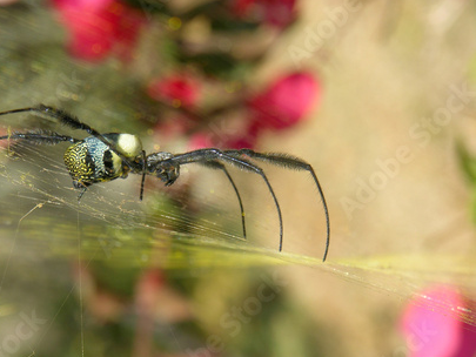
i need the depth for the pink flower located at (285, 102)
I need it in inches. 10.8 inches.
Estimate depth: the spider located at (135, 161). I need it in inches. 7.2 inches.
